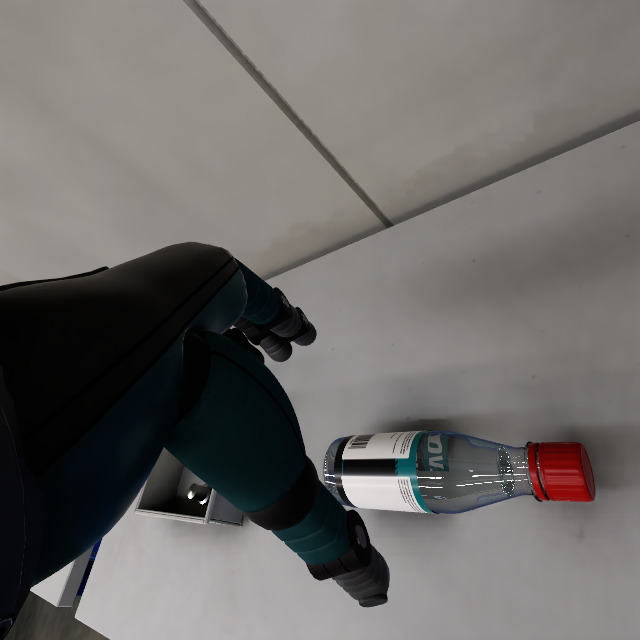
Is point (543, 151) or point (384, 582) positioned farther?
point (543, 151)

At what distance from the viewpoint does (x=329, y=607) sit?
331 mm

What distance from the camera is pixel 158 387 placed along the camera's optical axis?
0.071 meters

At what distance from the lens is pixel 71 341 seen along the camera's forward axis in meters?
0.062

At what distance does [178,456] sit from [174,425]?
0.010 metres

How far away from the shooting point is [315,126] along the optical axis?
45.7cm

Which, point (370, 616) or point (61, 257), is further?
point (61, 257)

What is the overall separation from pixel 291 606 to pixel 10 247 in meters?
0.809

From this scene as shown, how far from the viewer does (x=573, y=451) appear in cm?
23.4

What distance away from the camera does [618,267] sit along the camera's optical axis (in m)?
0.306

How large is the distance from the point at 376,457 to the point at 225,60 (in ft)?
1.339

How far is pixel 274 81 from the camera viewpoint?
41.9cm

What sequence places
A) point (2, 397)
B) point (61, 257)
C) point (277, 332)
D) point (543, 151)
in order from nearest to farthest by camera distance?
point (2, 397), point (277, 332), point (543, 151), point (61, 257)

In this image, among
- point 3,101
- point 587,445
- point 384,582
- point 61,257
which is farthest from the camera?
point 61,257

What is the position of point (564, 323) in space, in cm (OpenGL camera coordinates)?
(19.2, -0.3, -31.3)

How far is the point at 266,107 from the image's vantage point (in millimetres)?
445

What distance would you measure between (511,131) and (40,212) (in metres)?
0.711

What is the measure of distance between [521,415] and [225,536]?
340 millimetres

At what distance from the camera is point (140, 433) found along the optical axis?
0.067 metres

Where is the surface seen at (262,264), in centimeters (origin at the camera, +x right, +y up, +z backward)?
(-10.1, 9.8, -70.3)

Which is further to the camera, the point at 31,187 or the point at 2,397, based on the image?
the point at 31,187

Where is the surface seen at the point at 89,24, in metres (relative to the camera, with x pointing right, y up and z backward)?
(-0.228, 0.293, -0.395)

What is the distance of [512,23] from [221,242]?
478mm
